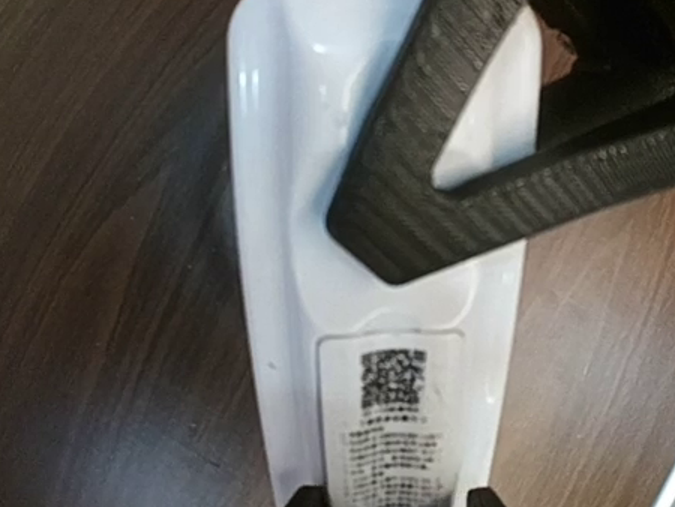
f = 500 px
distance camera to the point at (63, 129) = 20.3 centimeters
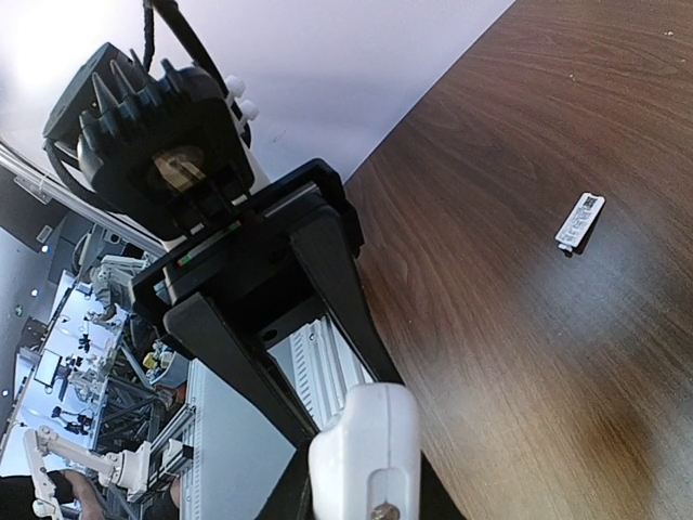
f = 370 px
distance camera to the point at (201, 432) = 66.0 centimeters
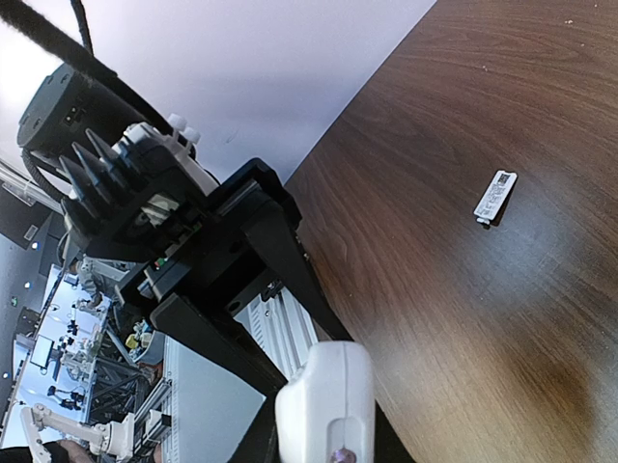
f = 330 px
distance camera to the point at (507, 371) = 20.7 centimeters
